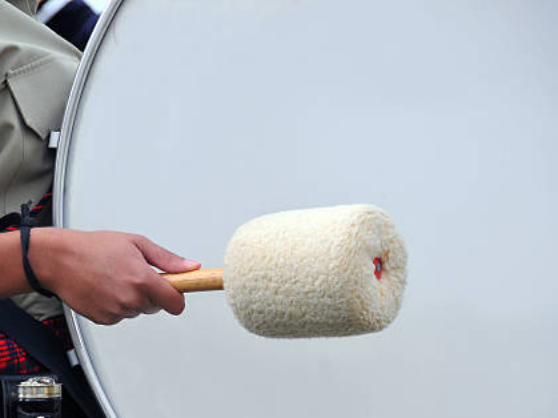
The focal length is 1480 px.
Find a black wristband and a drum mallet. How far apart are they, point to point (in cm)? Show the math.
Black wristband: pixel (25, 252), depth: about 125.9 cm
Drum mallet: pixel (310, 272), depth: about 112.7 cm
Gap across the image: about 22.8 cm
Depth gap = 125.9 - 112.7 = 13.2 cm
Total distance = sqrt(gap across the image^2 + depth gap^2) = sqrt(22.8^2 + 13.2^2) = 26.3 cm
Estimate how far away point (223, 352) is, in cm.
141.4
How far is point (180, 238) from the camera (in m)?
1.42
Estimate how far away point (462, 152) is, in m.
1.37
